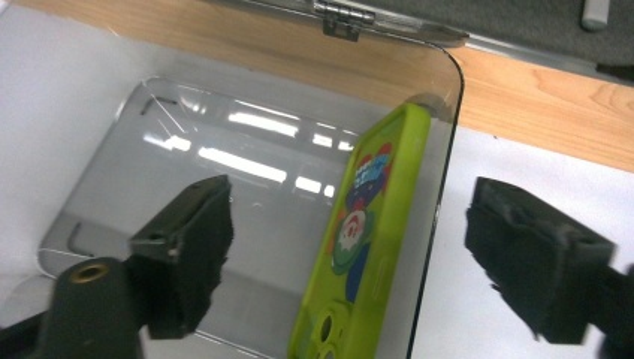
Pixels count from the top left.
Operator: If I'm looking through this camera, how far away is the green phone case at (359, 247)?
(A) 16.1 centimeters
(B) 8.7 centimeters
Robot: (A) 16.1 centimeters
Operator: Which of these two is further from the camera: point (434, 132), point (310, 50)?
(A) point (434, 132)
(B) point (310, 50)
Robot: (B) point (310, 50)
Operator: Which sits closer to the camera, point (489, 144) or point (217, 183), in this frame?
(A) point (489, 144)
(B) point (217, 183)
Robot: (B) point (217, 183)
